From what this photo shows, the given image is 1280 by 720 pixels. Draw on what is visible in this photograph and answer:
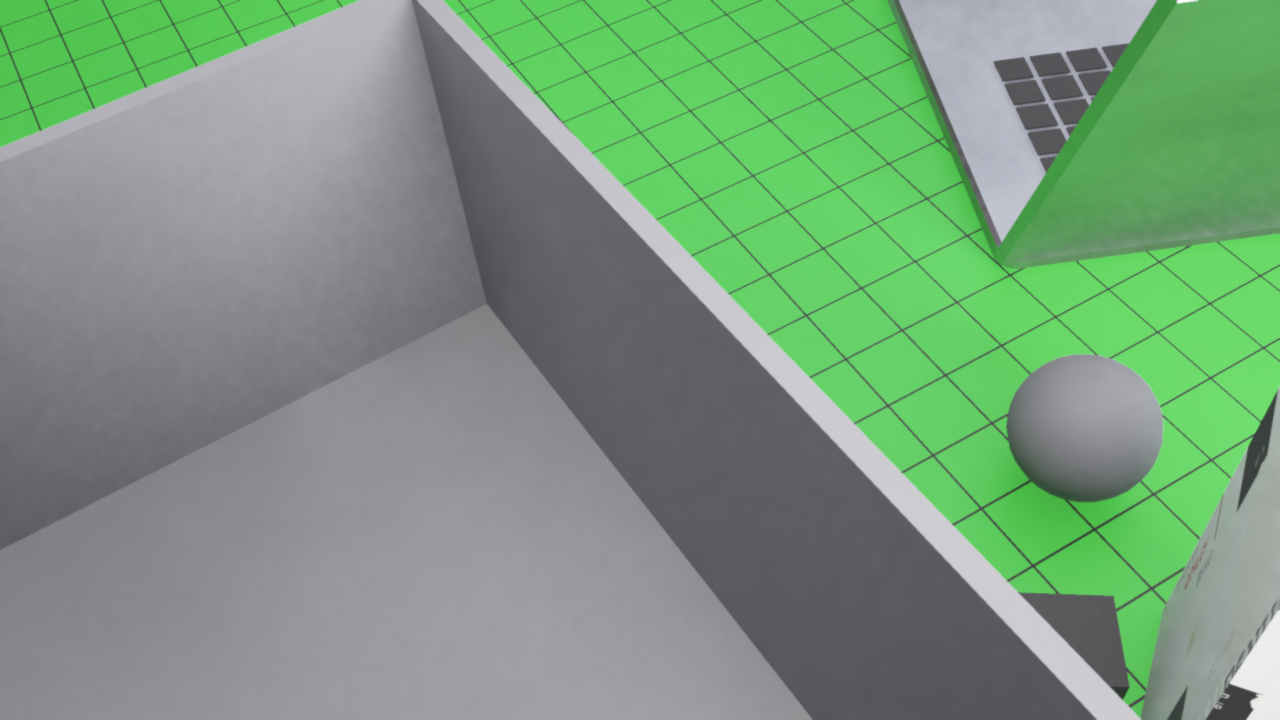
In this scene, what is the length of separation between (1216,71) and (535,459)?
11.45 inches

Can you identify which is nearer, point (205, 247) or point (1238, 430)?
point (205, 247)

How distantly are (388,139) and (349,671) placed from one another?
0.202 meters

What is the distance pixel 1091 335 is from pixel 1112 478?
0.105 metres

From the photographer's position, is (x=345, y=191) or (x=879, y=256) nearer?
(x=345, y=191)

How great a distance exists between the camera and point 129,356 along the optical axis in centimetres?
48.4

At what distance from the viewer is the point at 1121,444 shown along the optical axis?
0.453 meters

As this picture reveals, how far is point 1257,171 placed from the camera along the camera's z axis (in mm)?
501

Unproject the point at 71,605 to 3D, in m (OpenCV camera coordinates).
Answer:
(-0.223, 0.096, 0.492)

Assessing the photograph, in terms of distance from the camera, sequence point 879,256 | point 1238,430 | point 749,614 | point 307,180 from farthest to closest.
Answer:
point 879,256, point 1238,430, point 307,180, point 749,614

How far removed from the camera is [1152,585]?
0.468 metres

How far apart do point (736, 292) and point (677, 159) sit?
0.316 feet

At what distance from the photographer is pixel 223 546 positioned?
0.505 m

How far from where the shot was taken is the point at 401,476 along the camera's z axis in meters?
0.520

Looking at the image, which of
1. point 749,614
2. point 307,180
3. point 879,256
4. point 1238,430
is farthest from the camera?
point 879,256

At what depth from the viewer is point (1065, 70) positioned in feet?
2.095

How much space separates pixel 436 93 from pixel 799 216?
0.200m

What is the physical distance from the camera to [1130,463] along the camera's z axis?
45.6cm

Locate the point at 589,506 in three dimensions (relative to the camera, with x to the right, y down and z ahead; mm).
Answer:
(-20, 59, 504)

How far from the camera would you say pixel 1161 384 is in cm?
52.6

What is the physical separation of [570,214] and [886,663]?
171 mm

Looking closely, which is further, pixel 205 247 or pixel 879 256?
pixel 879 256

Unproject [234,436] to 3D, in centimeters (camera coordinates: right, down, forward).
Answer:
(-17.4, 3.3, 54.0)
